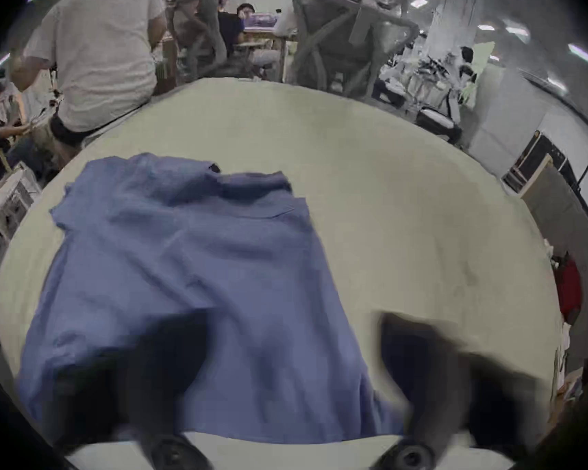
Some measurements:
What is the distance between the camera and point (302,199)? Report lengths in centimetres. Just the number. 24.8
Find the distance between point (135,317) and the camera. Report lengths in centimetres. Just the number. 13.0
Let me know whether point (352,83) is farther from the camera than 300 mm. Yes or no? Yes
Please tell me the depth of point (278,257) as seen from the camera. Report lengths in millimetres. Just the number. 204
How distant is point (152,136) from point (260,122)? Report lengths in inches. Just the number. 9.9
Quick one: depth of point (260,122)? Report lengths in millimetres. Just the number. 391
